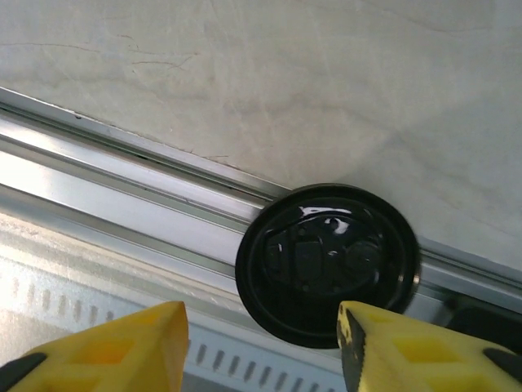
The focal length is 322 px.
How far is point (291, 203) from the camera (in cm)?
15.1
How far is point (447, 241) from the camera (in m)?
0.168
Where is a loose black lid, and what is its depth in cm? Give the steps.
Location: (326, 266)
Endpoints: (245, 306), (405, 221)
Size in pixels = sqrt((405 - 245)^2 + (306 - 221)^2) = 181 px
Physical size ≈ 9.0 cm
Depth = focal length * physical size / size in pixels = 322 * 9.0 / 181 = 16.0 cm
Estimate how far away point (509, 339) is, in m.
0.175
